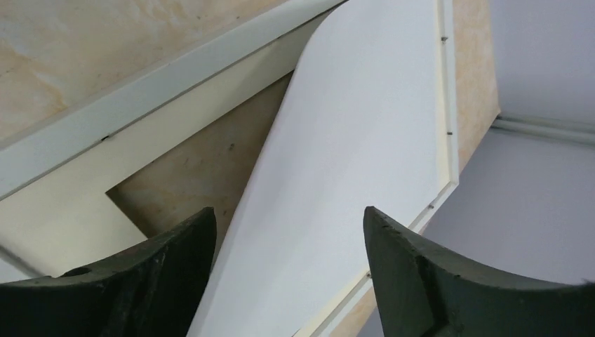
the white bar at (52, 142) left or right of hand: left
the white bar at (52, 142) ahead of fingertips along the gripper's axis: 1 in
